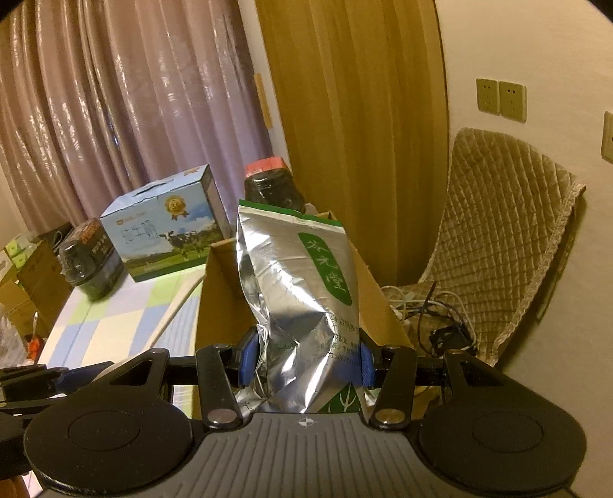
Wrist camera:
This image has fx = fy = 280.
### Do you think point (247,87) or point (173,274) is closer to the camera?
Point (173,274) is nearer the lens.

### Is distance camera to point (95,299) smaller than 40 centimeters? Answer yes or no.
no

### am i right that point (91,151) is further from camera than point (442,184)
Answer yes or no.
yes

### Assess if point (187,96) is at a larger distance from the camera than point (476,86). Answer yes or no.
yes

